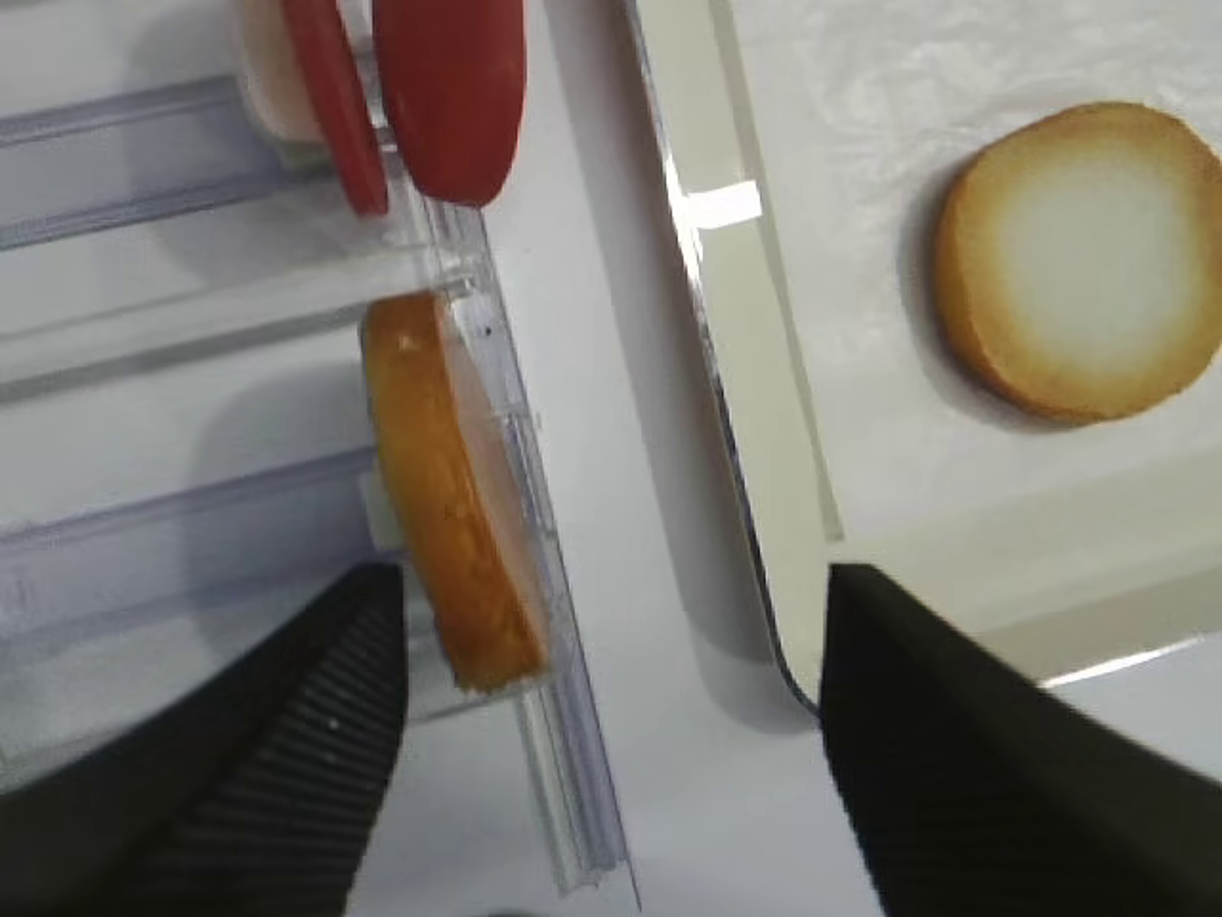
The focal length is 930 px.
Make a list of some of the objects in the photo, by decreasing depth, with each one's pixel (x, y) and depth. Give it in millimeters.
- white tray: [1058, 575]; 303 mm
- orange bread slice: [1077, 268]; 284 mm
- red oval object: [453, 71]; 225 mm
- red oval object: [321, 48]; 210 mm
- orange bread slice: [455, 493]; 185 mm

